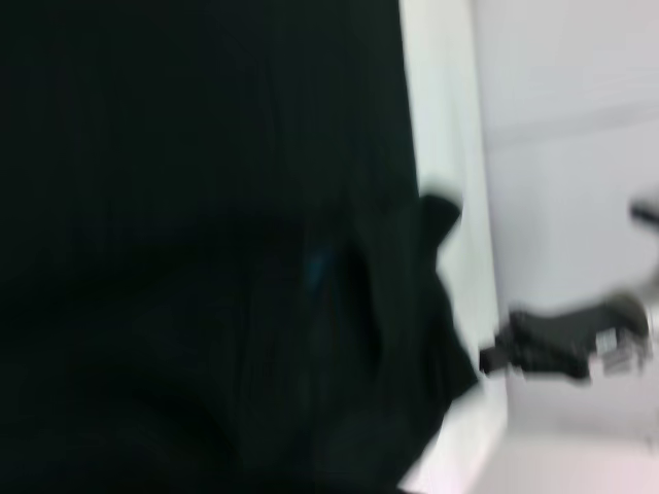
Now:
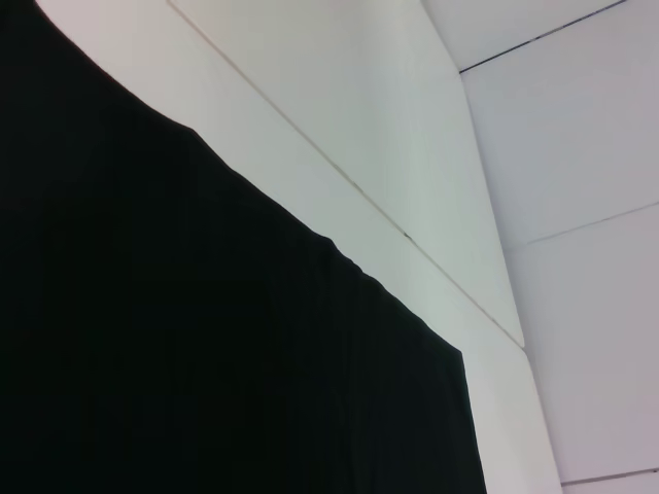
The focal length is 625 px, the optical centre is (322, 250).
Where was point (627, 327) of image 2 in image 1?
[571, 20]
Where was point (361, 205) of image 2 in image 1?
out of view
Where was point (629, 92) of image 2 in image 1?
out of view
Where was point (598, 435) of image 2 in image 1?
[524, 133]
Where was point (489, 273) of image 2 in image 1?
out of view
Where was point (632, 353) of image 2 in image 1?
[571, 48]
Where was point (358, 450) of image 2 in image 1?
[265, 94]
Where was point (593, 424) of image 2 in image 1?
[520, 122]
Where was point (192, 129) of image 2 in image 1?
out of view
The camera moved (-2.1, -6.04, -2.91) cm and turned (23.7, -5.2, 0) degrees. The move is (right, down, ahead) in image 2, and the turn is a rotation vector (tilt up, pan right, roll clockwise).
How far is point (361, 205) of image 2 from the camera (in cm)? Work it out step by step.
Match in image 1: out of view, so can't triangulate
Estimated depth ≈ 53.0 cm
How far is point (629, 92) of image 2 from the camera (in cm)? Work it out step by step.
Match in image 1: out of view, so can't triangulate
Estimated depth ≈ 103.0 cm
